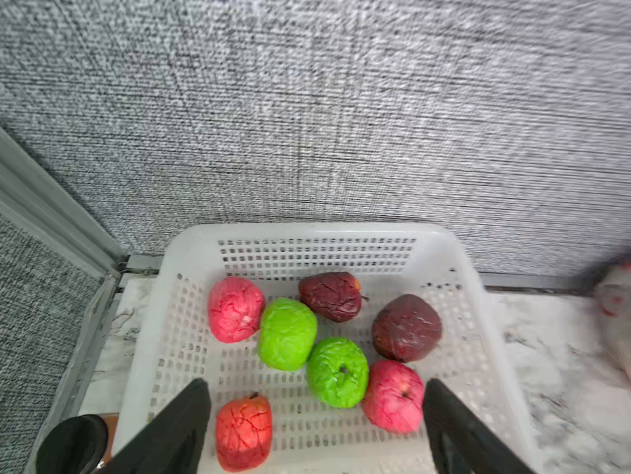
please estimate depth for the surface at (52, 352)
about 33.5 centimeters
The surface at (511, 442) is how far from the surface at (280, 303)?
about 24.6 centimeters
What is the depth value of the surface at (85, 359)?
about 34.7 centimeters
From where this photo was taken, how far away is the surface at (54, 204)?
about 29.1 centimeters
Please compute the straight-line distance between the surface at (376, 129) and the surface at (85, 359).
about 45.2 centimeters
Checking: how far is the surface at (280, 303) from my camera right now?
about 29.7 centimeters
What's the range from the camera to the surface at (511, 442)?
about 23.8 centimeters
